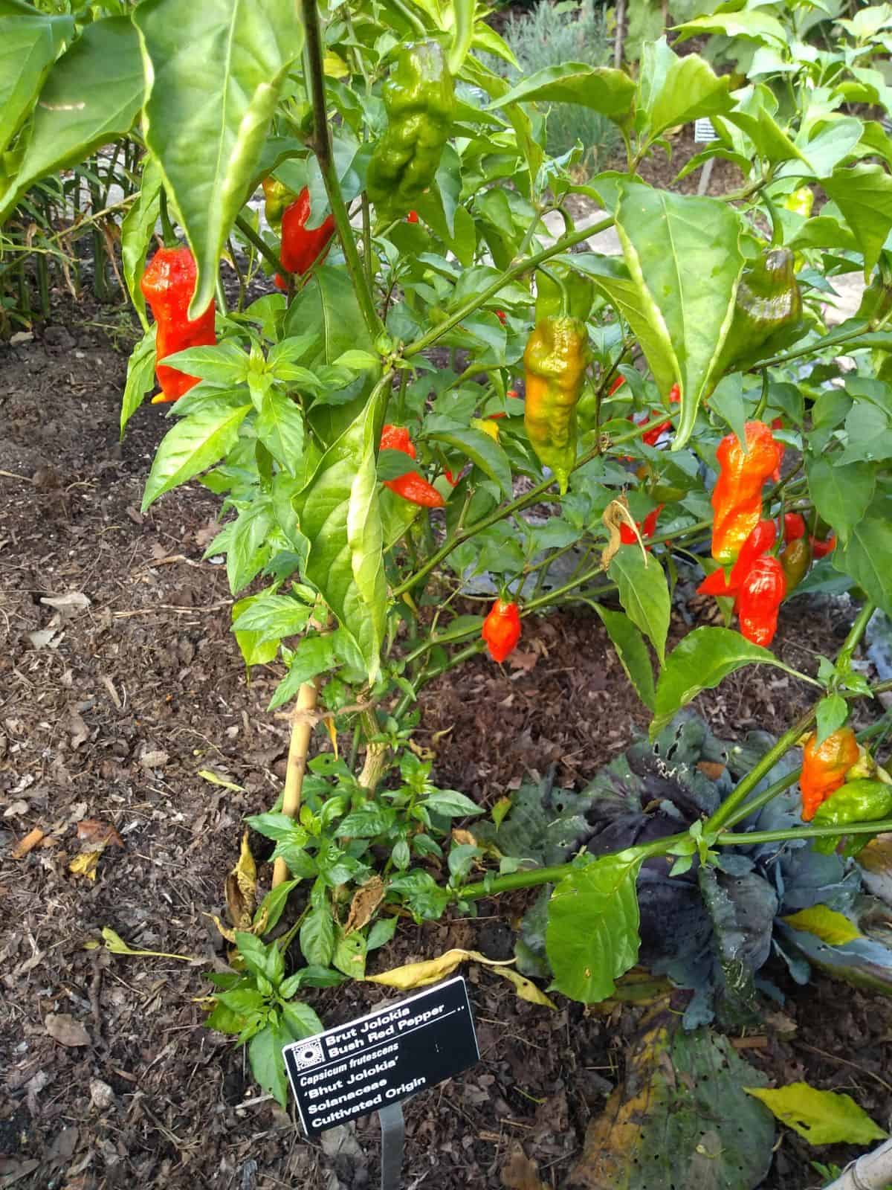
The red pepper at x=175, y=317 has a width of 0.025 m.
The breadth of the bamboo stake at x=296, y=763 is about 0.011 m.
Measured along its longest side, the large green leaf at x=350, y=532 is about 0.116 m.
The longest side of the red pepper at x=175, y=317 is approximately 0.065 m.
